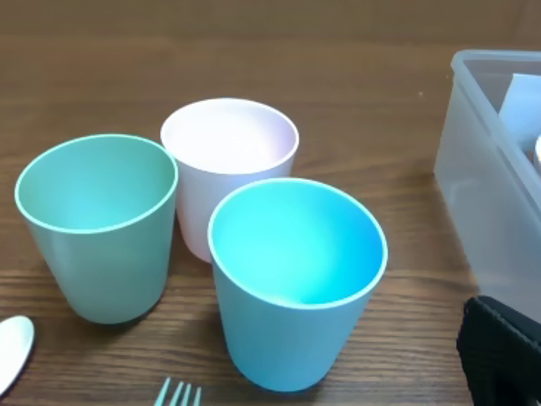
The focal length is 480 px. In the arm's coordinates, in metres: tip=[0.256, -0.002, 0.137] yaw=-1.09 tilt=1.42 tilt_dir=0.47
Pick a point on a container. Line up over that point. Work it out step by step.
Container: pixel (524, 91)
Spot straight below the gripper: below the image
Gap right in the image ≈ 0.209 m
Gap up in the image ≈ 0.236 m
Image right, in the arm's axes = (cos(yaw), sin(yaw)) = (cos(-1.09), sin(-1.09)) = (0.462, -0.887)
Image up, in the arm's axes = (-sin(yaw), cos(yaw)) = (0.887, 0.462)
Move = gap right × image right + gap up × image up = 0.209 × (0.462, -0.887) + 0.236 × (0.887, 0.462) = (0.306, -0.076) m
Target = tip + move = (0.256, -0.002) + (0.306, -0.076) = (0.562, -0.078) m
Distance to move = √(0.306² + (-0.076)²) = 0.315 m
Lined up before moving (within 0.02 m)? 0.315 ≥ 0.02, so no
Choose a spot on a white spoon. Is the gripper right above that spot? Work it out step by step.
White spoon: pixel (15, 330)
Spot straight below the gripper: below the image
Gap right in the image ≈ -0.109 m
Gap up in the image ≈ 0.090 m
Image right, in the arm's axes = (cos(yaw), sin(yaw)) = (cos(-1.09), sin(-1.09)) = (0.462, -0.887)
Image up, in the arm's axes = (-sin(yaw), cos(yaw)) = (0.887, 0.462)
Move = gap right × image right + gap up × image up = -0.109 × (0.462, -0.887) + 0.090 × (0.887, 0.462) = (0.029, 0.138) m
Target = tip + move = (0.256, -0.002) + (0.029, 0.138) = (0.285, 0.136) m
Distance to move = √(0.029² + 0.138²) = 0.141 m
Lined up (within 0.02 m)? 0.141 ≥ 0.02, so no
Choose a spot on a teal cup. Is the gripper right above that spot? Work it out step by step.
Teal cup: pixel (95, 187)
Spot straight below the gripper: below the image
Gap right in the image ≈ -0.076 m
Gap up in the image ≈ 0.153 m
Image right, in the arm's axes = (cos(yaw), sin(yaw)) = (cos(-1.09), sin(-1.09)) = (0.462, -0.887)
Image up, in the arm's axes = (-sin(yaw), cos(yaw)) = (0.887, 0.462)
Move = gap right × image right + gap up × image up = -0.076 × (0.462, -0.887) + 0.153 × (0.887, 0.462) = (0.101, 0.138) m
Target = tip + move = (0.256, -0.002) + (0.101, 0.138) = (0.357, 0.136) m
Distance to move = √(0.101² + 0.138²) = 0.171 m
Lined up (within 0.02 m)? 0.171 ≥ 0.02, so no
